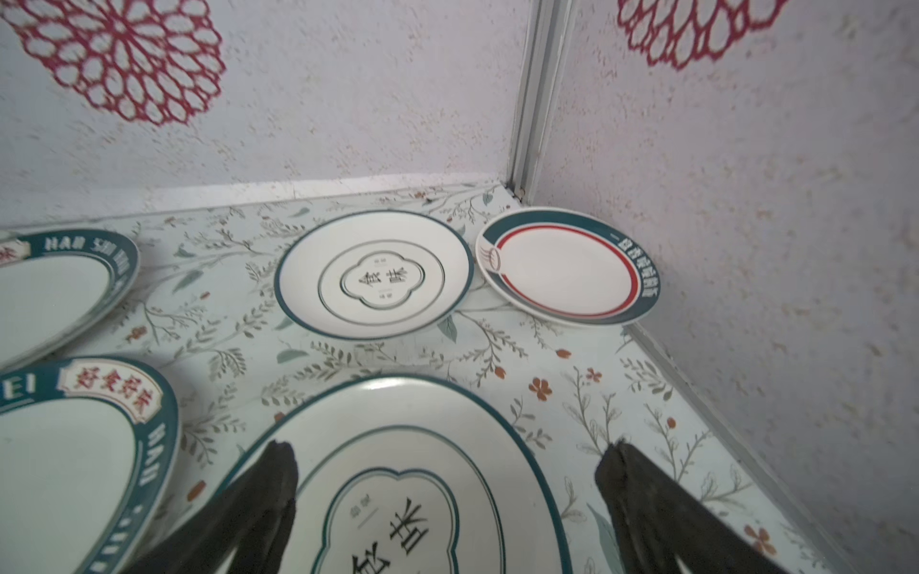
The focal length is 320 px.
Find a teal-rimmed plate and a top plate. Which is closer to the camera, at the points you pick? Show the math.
Teal-rimmed plate: at (422, 489), depth ≈ 18.4 cm
Top plate: at (566, 268), depth ≈ 33.4 cm
Comparison: 18.4 < 33.4
Answer: teal-rimmed plate
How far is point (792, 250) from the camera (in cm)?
22.4
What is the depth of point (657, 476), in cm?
7.7
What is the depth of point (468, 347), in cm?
26.2
